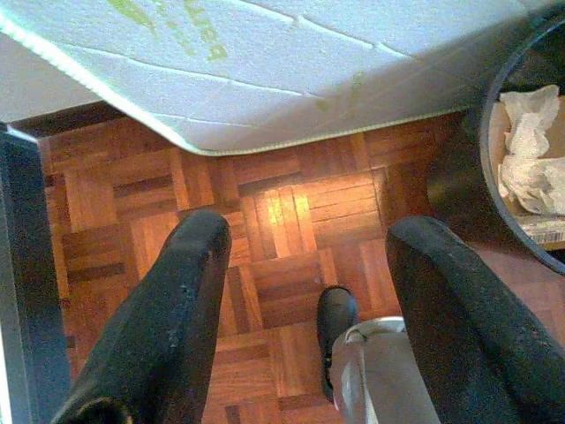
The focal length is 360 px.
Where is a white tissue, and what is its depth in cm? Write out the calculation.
Position in the image: (532, 180)
Edges: (531, 93), (531, 212)
Apparent size = 212 - 93 = 119 px
Physical size ≈ 15.4 cm
Depth = focal length · physical size / apparent size = 360 · 15.4 / 119 = 46.6 cm
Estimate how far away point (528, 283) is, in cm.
60.1
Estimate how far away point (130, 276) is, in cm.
69.8
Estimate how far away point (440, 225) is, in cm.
9.2
